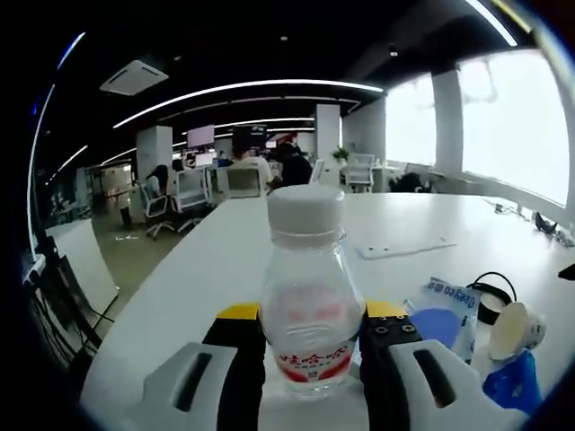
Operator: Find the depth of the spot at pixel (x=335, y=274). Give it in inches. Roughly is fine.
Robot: Estimated at 3 inches.
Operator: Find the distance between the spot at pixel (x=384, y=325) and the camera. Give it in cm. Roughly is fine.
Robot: Depth: 7 centimeters.
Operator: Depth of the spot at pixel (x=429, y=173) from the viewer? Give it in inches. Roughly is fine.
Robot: Close to 90 inches.
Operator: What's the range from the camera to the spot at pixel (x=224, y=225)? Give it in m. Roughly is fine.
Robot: It's about 0.55 meters away.
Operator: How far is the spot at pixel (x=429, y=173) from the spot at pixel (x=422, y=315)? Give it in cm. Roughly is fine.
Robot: Looks like 279 centimeters.
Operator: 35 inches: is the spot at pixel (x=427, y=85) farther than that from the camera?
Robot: Yes
